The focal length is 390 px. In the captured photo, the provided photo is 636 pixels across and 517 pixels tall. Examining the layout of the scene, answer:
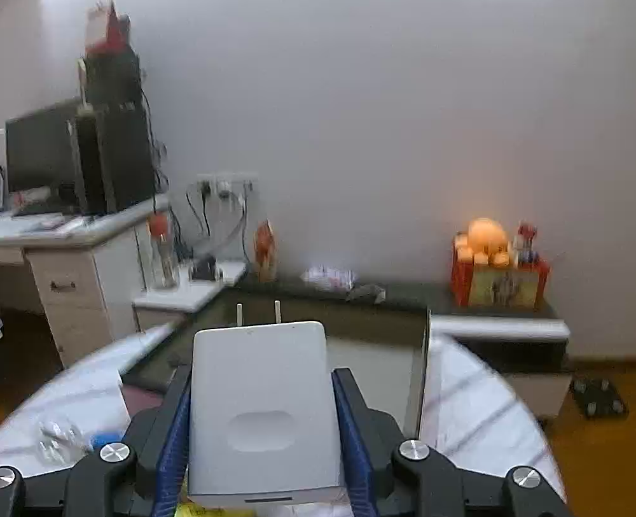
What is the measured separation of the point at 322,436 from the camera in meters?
0.089

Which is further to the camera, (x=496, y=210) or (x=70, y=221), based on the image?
(x=496, y=210)

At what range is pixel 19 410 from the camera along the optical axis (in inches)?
12.48

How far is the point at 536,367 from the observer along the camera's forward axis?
1077 mm

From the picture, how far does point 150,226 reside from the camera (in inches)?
47.08

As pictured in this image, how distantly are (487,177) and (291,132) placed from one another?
2.329ft

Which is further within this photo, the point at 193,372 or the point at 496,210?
the point at 496,210

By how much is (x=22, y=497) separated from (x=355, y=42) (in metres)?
1.401

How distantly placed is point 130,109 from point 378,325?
3.877 feet

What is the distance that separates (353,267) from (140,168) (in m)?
0.863

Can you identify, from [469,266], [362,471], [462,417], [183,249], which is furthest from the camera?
[183,249]

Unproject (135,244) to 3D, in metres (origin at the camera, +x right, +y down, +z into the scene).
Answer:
(-0.614, -0.054, 1.229)

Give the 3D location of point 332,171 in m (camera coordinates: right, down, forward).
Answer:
(0.056, -0.304, 1.357)

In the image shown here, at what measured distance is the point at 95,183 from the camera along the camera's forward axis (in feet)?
3.709

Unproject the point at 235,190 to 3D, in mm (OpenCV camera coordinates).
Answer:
(-303, -253, 1417)

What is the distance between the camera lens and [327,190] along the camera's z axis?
138.1 cm

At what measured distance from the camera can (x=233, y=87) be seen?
1.296 m

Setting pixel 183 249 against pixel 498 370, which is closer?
pixel 498 370

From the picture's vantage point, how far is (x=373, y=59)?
120.7 centimetres

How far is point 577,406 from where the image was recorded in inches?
49.07

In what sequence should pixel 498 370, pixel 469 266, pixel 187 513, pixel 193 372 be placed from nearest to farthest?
1. pixel 193 372
2. pixel 187 513
3. pixel 498 370
4. pixel 469 266

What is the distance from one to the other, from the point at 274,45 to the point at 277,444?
1.395 meters

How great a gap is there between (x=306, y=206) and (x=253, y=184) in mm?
211
